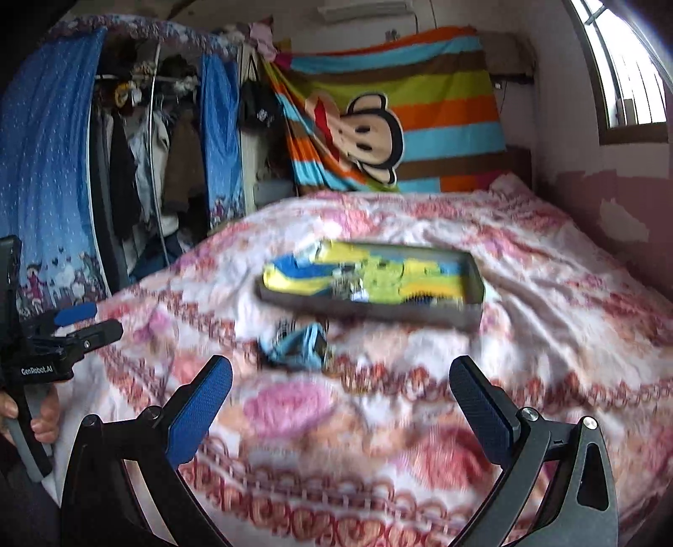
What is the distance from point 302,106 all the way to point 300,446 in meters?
1.81

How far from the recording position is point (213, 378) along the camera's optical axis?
3.45 inches

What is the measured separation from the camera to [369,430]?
0.21 m

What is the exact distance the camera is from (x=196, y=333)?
0.34 metres

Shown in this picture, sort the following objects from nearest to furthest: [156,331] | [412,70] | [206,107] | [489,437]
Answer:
[489,437] → [156,331] → [206,107] → [412,70]

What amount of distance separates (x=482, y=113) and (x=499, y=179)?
1.618ft

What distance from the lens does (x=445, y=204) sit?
1230mm

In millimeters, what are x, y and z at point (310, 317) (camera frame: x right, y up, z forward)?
(-45, -53, 408)

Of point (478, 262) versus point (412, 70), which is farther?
point (412, 70)

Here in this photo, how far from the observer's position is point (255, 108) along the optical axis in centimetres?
123.7

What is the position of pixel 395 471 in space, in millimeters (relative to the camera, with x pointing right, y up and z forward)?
(40, -129, 142)

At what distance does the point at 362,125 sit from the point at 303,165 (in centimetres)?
53.9

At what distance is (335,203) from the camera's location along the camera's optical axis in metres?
1.05

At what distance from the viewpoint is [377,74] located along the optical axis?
129.1 centimetres

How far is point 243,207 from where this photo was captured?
61.03 inches

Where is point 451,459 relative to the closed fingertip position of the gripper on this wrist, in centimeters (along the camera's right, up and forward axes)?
(8.6, -9.8, 2.2)

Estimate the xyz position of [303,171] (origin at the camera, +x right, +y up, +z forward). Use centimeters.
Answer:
(-20.4, 65.2, 137.5)

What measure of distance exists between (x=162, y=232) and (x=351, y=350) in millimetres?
1197

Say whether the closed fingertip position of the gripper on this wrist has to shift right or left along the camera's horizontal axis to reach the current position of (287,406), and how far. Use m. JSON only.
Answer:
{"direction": "left", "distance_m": 0.051}

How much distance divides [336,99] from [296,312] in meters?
1.63

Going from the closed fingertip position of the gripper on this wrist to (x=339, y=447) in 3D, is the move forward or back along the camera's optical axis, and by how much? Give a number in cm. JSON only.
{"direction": "forward", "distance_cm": 4.7}

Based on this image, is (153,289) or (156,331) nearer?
(156,331)

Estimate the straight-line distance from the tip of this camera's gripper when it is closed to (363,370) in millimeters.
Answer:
164

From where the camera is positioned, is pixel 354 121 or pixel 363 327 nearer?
pixel 363 327

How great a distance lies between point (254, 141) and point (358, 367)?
1.71 meters

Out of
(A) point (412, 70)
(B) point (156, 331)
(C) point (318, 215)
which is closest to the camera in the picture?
(B) point (156, 331)

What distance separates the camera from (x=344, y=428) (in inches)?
8.14
